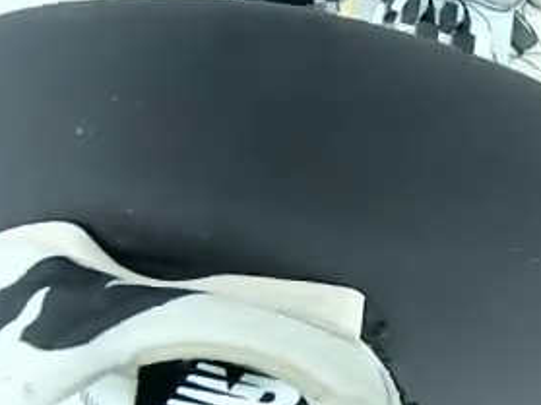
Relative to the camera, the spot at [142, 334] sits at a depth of 124 mm.
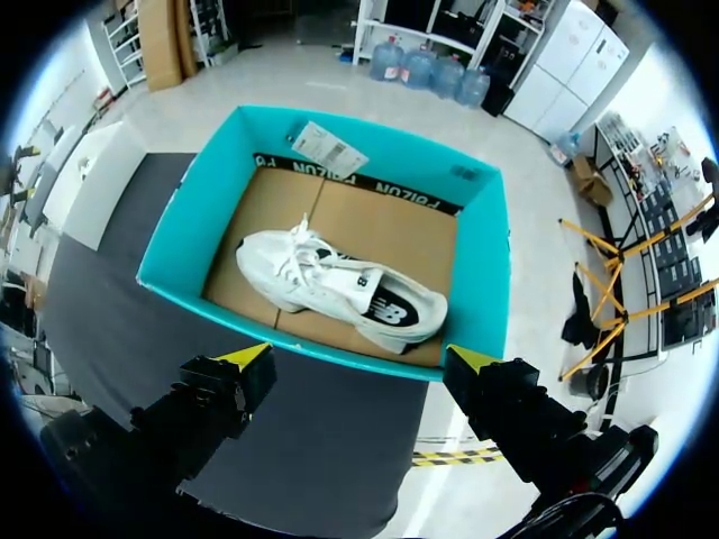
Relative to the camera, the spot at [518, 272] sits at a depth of 1282 mm.
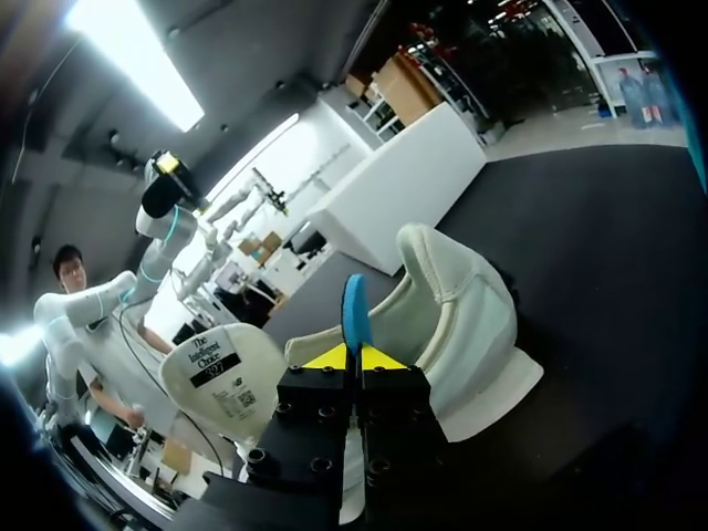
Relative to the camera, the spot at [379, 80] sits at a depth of 2759 mm.
